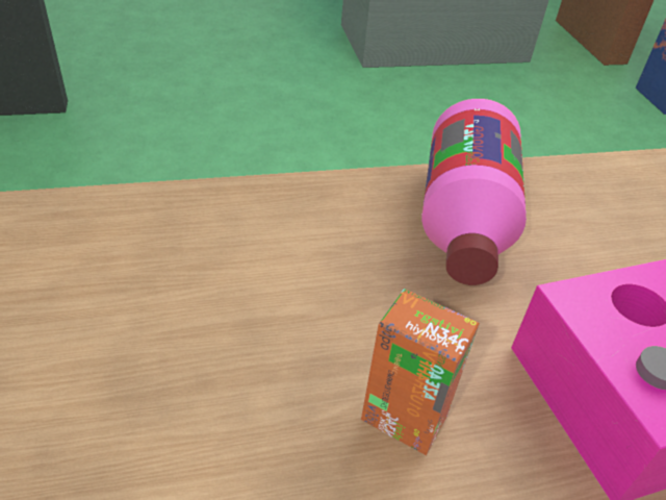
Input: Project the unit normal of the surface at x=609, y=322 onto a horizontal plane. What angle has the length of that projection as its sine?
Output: Around 0 deg.
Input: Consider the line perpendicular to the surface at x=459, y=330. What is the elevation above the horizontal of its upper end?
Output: Around 90 deg.
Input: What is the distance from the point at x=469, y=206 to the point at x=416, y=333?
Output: Around 13 cm.
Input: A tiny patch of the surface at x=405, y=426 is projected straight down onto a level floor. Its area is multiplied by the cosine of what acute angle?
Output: Around 90 deg.
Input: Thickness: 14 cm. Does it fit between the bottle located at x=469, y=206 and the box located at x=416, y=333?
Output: No.
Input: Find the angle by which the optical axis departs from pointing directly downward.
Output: Around 47 deg.
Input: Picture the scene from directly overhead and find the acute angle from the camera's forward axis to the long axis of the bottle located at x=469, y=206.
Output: Around 7 deg.
